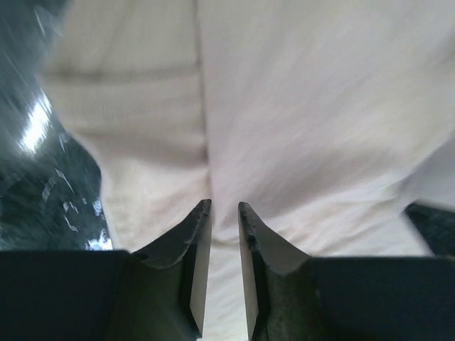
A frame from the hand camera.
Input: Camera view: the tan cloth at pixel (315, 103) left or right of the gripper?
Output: right
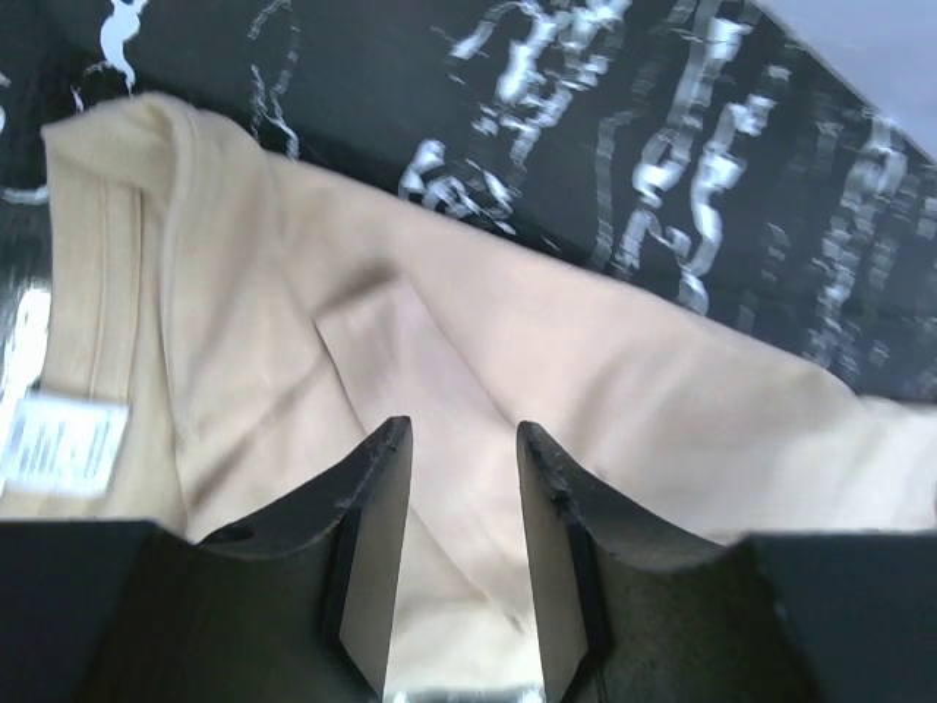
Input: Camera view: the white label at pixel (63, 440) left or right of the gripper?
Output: left
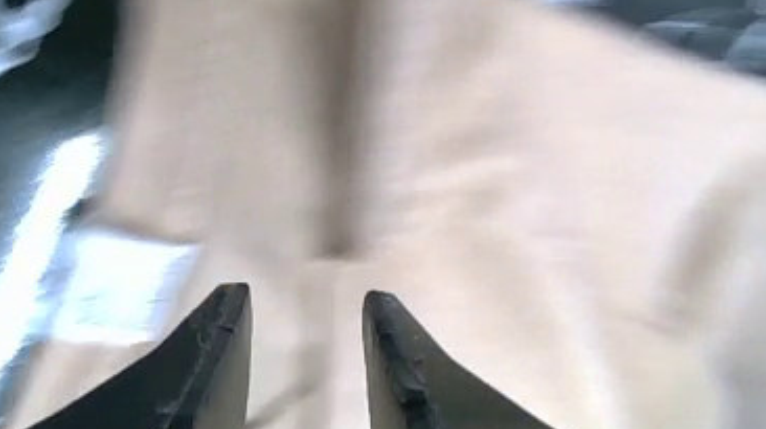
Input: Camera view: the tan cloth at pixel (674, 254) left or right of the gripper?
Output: right
